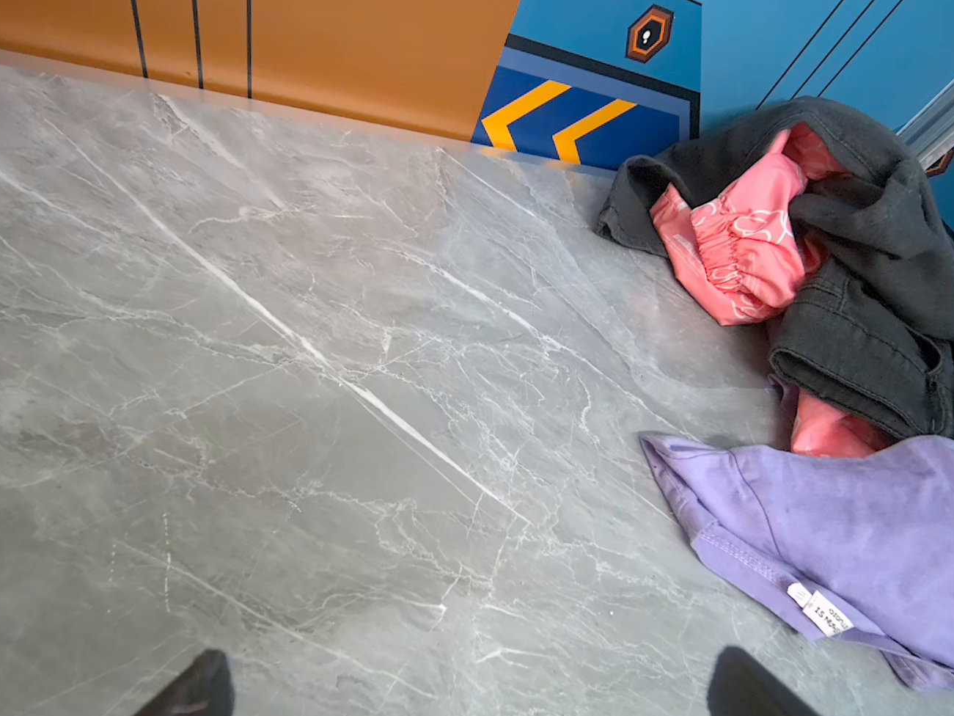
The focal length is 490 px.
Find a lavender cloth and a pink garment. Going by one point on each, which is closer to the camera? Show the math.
Lavender cloth: at (906, 530), depth ≈ 32.5 cm
Pink garment: at (730, 243), depth ≈ 43.1 cm
Comparison: 32.5 < 43.1
Closer to the camera: lavender cloth
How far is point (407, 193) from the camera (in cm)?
39.3
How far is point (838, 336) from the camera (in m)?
0.400
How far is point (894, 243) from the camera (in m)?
0.380
